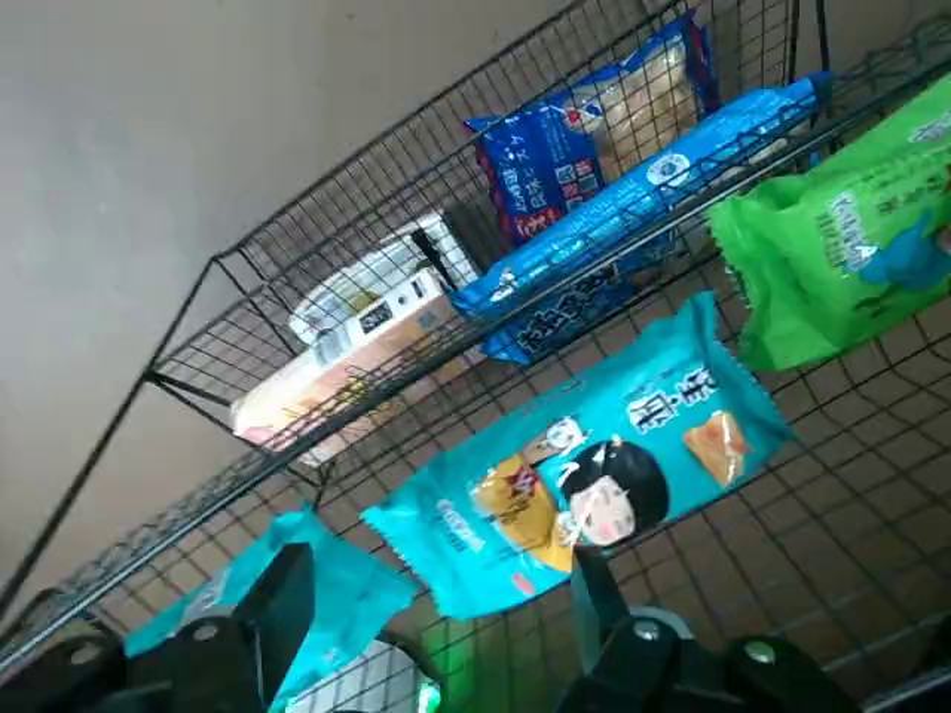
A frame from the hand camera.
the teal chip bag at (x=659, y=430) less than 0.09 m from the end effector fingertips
Yes
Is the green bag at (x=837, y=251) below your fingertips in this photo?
No
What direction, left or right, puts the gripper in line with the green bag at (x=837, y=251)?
Right
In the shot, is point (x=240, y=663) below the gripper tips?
Yes
